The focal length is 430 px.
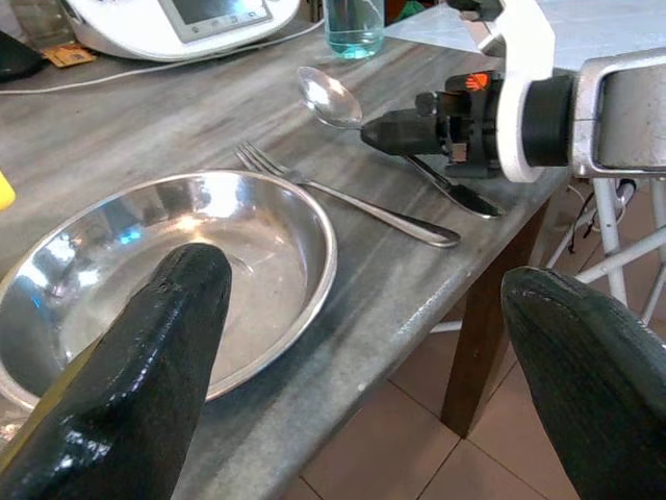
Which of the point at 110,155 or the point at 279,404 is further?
the point at 110,155

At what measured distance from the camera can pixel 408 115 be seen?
0.269m

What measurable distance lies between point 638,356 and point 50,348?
21.6 centimetres

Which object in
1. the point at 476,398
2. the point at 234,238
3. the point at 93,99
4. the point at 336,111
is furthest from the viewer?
the point at 476,398

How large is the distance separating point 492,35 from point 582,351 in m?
0.220

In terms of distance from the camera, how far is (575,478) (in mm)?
73

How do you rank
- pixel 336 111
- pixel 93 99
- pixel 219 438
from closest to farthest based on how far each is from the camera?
pixel 219 438
pixel 336 111
pixel 93 99

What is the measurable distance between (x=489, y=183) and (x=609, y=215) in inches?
22.88

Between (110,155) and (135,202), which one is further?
(110,155)

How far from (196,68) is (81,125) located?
15.4 centimetres

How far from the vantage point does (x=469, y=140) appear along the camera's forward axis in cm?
23.9

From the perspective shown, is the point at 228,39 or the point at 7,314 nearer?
the point at 7,314

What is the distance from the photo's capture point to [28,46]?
530 millimetres

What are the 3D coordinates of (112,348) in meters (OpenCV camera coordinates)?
(-0.033, 0.015, 0.062)

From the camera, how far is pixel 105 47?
0.475 metres

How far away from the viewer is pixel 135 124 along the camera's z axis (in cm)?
39.2

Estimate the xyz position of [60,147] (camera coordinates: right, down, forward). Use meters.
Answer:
(-0.243, -0.089, 0.369)

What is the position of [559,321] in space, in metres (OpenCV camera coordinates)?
(0.041, 0.014, 0.077)

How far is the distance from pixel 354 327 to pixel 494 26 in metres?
0.181

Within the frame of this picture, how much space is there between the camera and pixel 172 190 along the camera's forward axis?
252mm

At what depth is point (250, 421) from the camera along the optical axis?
173 mm

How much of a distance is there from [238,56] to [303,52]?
0.079 metres

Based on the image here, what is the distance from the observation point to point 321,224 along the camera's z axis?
22.4cm
